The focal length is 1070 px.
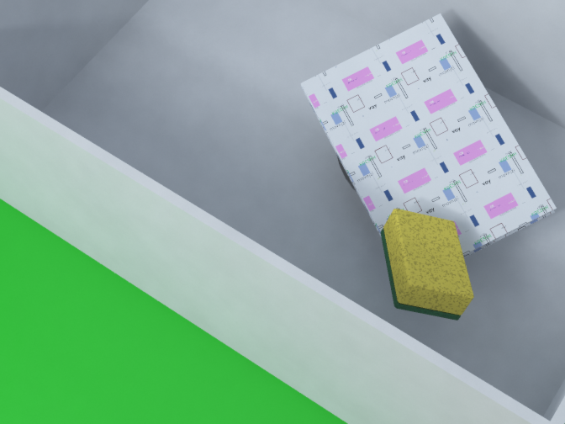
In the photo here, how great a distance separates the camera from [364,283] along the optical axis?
1013 millimetres

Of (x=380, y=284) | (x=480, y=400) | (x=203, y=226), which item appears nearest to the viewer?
(x=480, y=400)

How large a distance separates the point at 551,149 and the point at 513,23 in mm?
141

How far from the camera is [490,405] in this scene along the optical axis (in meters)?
0.739

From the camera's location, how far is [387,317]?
996 millimetres

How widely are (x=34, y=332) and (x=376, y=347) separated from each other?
0.364 metres

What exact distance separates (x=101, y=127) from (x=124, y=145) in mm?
33

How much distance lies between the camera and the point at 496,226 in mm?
975

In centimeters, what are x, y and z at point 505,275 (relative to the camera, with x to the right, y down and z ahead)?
(21.3, 6.1, 101.9)

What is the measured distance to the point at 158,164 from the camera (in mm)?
1077

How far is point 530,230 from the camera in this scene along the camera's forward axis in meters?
1.043

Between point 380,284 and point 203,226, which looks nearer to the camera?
point 203,226

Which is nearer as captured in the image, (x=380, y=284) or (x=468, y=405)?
(x=468, y=405)

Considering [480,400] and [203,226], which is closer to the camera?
[480,400]

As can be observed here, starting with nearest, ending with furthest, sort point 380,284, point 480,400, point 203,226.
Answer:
point 480,400
point 203,226
point 380,284

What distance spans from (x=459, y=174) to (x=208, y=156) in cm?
25.6

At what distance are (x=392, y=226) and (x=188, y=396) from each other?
0.238 meters

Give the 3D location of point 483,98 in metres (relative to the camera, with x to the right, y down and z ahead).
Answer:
(0.190, -0.107, 1.010)

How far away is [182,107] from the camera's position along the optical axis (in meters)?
1.112

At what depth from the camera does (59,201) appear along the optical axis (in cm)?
95.7

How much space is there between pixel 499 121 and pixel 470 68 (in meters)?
0.060

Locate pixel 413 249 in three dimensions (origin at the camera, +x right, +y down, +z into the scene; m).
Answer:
(0.111, 0.032, 0.908)

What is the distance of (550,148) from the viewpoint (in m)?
1.091
